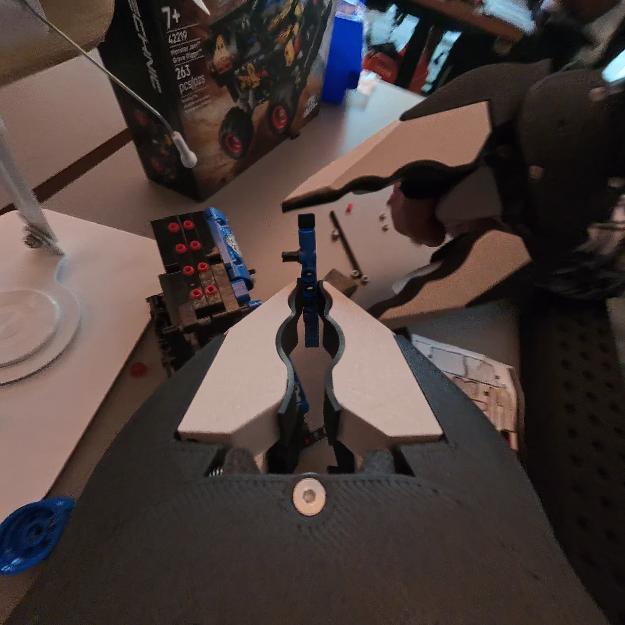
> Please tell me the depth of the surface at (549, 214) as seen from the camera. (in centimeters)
approximately 12.9 centimeters
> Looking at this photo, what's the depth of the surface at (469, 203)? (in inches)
approximately 6.0 inches
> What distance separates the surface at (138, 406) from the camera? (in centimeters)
approximately 19.5 centimeters
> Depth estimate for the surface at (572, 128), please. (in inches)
approximately 4.8 inches
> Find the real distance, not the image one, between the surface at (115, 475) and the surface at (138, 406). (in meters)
approximately 0.168 meters
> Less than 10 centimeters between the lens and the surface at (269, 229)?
no
